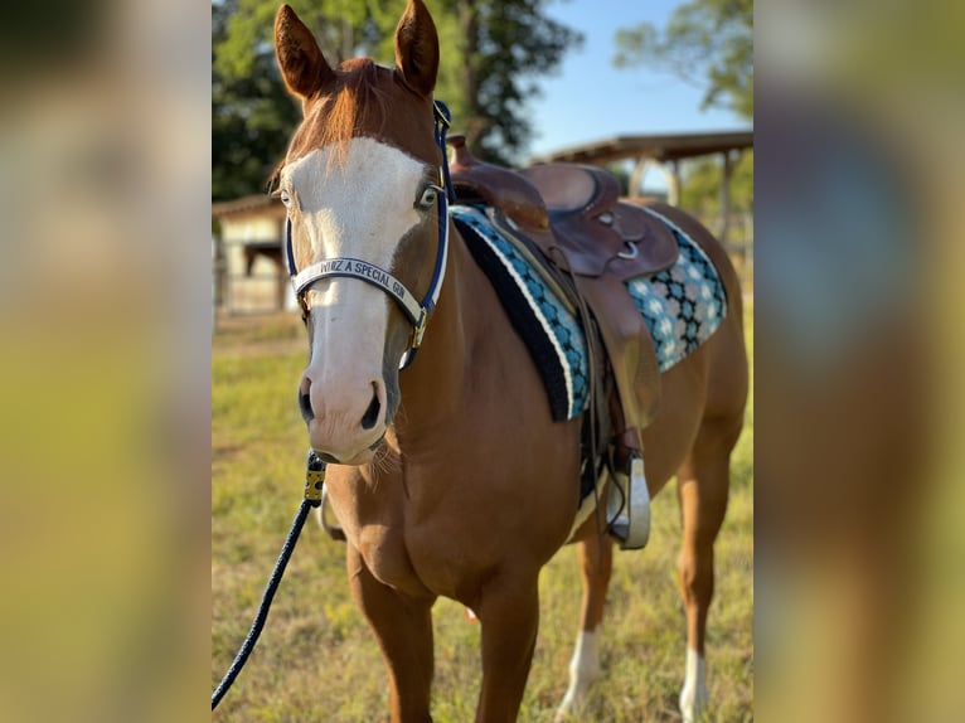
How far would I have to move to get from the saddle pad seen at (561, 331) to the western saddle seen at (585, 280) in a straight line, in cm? About 37 centimetres.
